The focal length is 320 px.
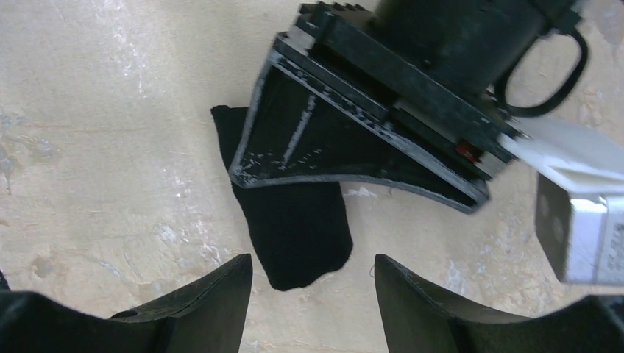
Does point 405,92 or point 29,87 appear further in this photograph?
point 29,87

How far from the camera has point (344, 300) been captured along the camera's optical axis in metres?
0.228

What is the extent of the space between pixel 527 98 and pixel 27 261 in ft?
1.144

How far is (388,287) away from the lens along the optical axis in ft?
0.374

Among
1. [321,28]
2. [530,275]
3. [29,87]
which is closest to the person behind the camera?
[321,28]

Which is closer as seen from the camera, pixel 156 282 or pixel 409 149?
pixel 409 149

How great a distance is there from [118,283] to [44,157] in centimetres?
9.1

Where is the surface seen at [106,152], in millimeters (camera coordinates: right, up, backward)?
(-131, 17, -196)

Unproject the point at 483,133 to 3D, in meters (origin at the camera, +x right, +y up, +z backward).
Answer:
(0.056, 0.016, -0.108)

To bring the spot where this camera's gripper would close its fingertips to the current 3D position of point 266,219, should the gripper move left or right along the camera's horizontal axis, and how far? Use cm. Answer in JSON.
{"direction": "left", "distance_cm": 2.6}

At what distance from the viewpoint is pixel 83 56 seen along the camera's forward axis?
0.187 meters

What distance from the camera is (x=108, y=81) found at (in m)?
0.190

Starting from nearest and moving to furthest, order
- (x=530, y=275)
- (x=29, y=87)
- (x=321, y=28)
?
(x=321, y=28)
(x=29, y=87)
(x=530, y=275)

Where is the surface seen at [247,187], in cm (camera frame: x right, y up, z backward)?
(-3.8, -0.4, -17.3)

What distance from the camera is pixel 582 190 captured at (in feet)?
0.365

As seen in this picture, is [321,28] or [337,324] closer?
[321,28]

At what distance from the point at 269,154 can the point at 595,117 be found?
9.32 inches

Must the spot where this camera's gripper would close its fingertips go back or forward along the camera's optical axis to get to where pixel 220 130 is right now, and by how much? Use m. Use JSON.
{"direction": "forward", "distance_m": 0.029}

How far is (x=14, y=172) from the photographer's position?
7.57 inches

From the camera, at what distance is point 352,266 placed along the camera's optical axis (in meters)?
0.225

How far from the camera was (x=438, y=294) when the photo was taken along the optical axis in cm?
8.9

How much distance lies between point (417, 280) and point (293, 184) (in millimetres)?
87

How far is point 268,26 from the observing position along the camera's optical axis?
195 millimetres

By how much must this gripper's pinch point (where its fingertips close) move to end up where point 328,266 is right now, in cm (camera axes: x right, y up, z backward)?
(0.8, -1.1, -2.7)

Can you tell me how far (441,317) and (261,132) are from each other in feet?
0.368

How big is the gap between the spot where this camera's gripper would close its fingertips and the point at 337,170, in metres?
0.042

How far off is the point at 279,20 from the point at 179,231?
149 mm
